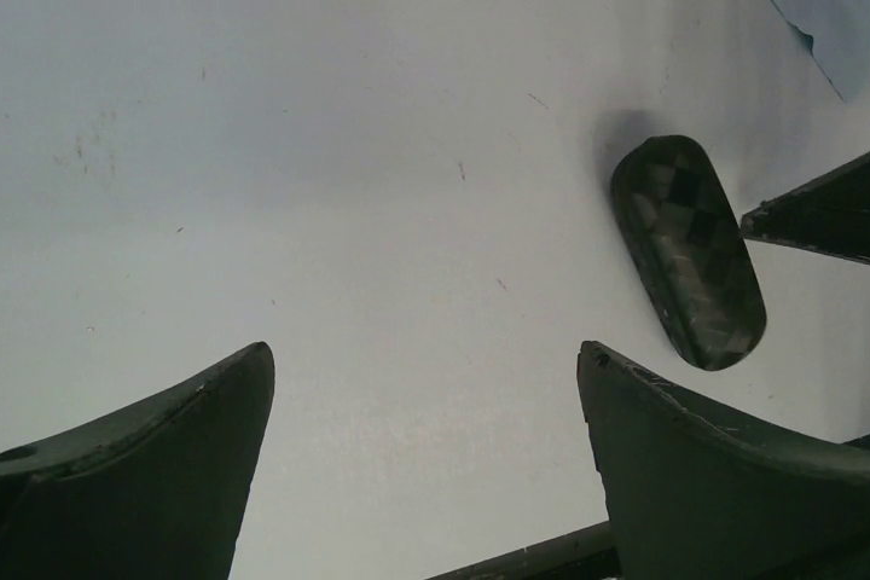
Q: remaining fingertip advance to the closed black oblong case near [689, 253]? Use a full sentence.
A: The forward offset of the closed black oblong case near [689, 253] from the gripper's fingertips along the gripper's axis is 13.6 cm.
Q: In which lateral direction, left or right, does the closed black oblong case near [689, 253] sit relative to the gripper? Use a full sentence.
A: Relative to the gripper, the closed black oblong case near [689, 253] is on the right.
